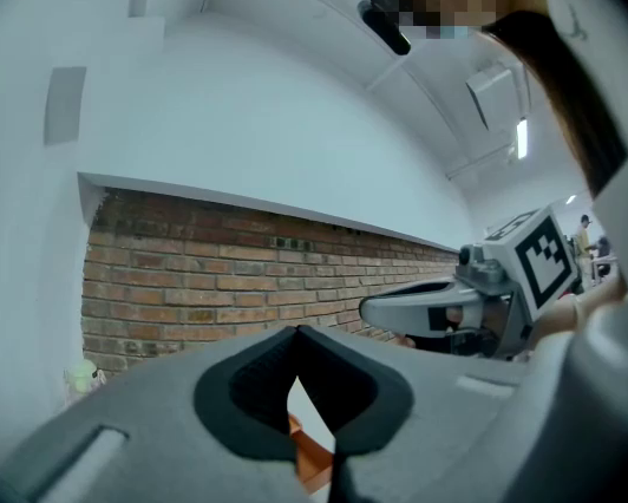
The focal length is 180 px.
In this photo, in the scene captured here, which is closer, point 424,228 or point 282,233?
point 282,233

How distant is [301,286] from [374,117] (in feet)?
5.378

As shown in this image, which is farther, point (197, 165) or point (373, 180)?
point (373, 180)

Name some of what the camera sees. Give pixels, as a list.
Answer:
- box [311,453]

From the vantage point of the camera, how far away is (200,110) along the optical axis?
0.479m

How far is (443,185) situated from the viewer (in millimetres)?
2354

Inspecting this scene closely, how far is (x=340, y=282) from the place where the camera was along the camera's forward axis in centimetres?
91.6

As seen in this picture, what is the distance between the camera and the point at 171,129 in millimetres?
414

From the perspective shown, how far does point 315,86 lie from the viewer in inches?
37.39

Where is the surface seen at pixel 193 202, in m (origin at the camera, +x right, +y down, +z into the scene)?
(-0.454, -0.183, 0.570)

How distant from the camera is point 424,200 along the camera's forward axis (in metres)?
1.569

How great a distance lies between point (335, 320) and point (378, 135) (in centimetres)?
145.1

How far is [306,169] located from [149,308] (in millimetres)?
801

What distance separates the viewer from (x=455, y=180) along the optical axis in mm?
3199

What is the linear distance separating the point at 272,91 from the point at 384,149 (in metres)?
0.973

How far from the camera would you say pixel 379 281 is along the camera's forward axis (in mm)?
1115

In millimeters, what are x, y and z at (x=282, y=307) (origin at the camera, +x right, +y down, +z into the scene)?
(-126, 232, 711)

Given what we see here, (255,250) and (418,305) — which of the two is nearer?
(418,305)
